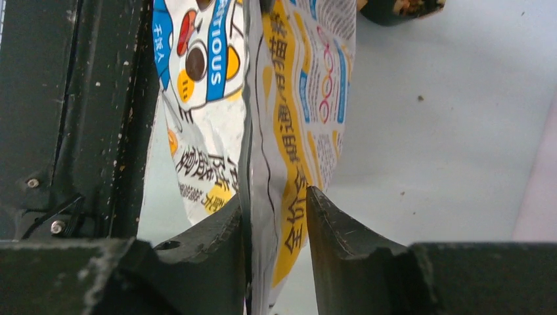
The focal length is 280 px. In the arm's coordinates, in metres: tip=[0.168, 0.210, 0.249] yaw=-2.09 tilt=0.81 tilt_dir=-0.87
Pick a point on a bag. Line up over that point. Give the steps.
Bag: pixel (277, 55)
Going straight down, the gripper lands at: (279, 190)
Error right in the picture ≈ 0.004 m
Error up in the picture ≈ 0.073 m
Picture right, in the arm's axes = (cos(yaw), sin(yaw)) = (cos(-2.09), sin(-2.09)) = (-0.496, -0.868)
Picture up, in the arm's axes = (-sin(yaw), cos(yaw)) = (0.868, -0.496)
Move = error right × picture right + error up × picture up = 0.004 × (-0.496, -0.868) + 0.073 × (0.868, -0.496) = (0.061, -0.040) m
Goal = tip + move = (0.168, 0.210) + (0.061, -0.040) = (0.229, 0.170) m
Length of the move = √(0.061² + (-0.040)²) = 0.073 m
Lined up before the move (within 0.02 m)? 0.073 ≥ 0.02, so no
